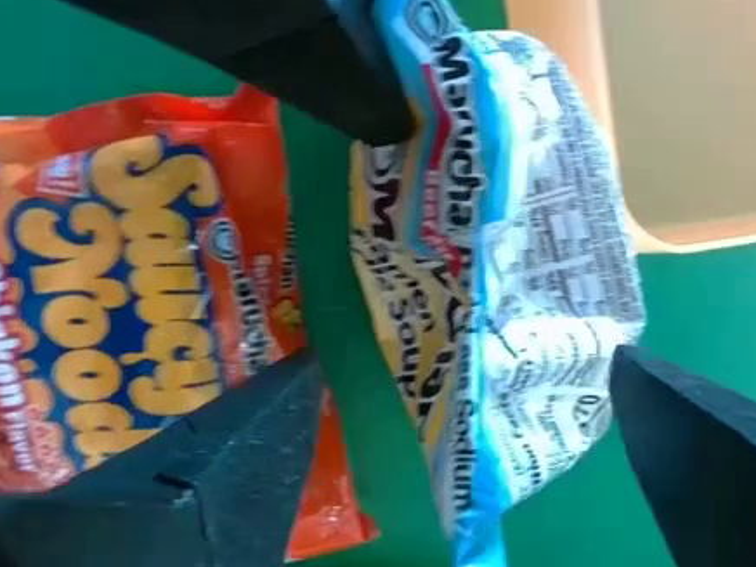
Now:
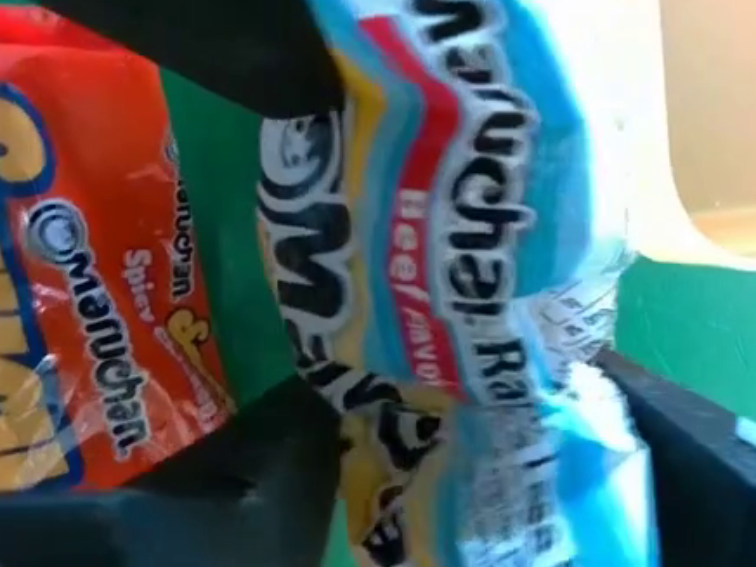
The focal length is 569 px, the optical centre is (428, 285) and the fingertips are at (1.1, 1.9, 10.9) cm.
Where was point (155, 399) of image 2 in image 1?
[275, 357]
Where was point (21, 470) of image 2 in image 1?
[197, 397]
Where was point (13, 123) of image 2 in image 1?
[202, 170]
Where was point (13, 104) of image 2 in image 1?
[203, 159]
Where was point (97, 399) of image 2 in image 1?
[243, 353]
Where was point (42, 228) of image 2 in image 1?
[216, 236]
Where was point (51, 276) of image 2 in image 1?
[220, 268]
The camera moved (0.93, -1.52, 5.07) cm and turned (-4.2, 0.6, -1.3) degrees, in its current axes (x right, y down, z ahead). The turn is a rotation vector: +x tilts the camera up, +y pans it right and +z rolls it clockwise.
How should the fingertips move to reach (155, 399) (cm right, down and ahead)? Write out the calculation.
Same point in image 1: (275, 357)
Lens distortion: small
Without the rotation = (275, 357) rotated by (4.2, -0.6, 1.3) degrees = (268, 312)
Shift in x = 268 − 155 = 113 px
Pixels from centre = 268 − 428 = -160 px
Depth = (focal length × move right − pixels from centre × move ahead) ÷ shift = (569 × 0.93 − (-160) × 5.07) ÷ 113 = (529.17 − (-811.2)) ÷ 113 = 1340.37 ÷ 113 = 11.9 cm
Right of the camera = (x − centre x) × depth ÷ focal length = (155 − 428) × 11.9 ÷ 569 = -5.7 cm
Down from the camera = (y − centre y) × depth ÷ focal length = (399 − 285) × 11.9 ÷ 569 = 2.4 cm
Offset = (right, down, depth) − fingertips = (-5.7, 2.4, 11.9) − (1.1, 1.9, 10.9) = (-6.8, 0.5, 1.0) cm
Between the fingers? no
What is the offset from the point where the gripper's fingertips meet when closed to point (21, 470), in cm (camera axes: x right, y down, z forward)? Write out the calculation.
Same point in image 1: (197, 397)
Lens distortion: small
Without the rotation = (197, 397) rotated by (4.2, -0.6, 1.3) degrees = (191, 349)
Shift in x = 191 − 21 = 170 px
Pixels from centre = 191 − 428 = -237 px
Depth = (focal length × move right − pixels from centre × move ahead) ÷ shift = (569 × 0.93 − (-237) × 5.07) ÷ 170 = (529.17 − (-1201.59)) ÷ 170 = 1730.76 ÷ 170 = 10.2 cm
Right of the camera = (x − centre x) × depth ÷ focal length = (21 − 428) × 10.2 ÷ 569 = -7.3 cm
Down from the camera = (y − centre y) × depth ÷ focal length = (470 − 285) × 10.2 ÷ 569 = 3.3 cm
Offset = (right, down, depth) − fingertips = (-7.3, 3.3, 10.2) − (1.1, 1.9, 10.9) = (-8.4, 1.4, -0.7) cm
Between the fingers? no
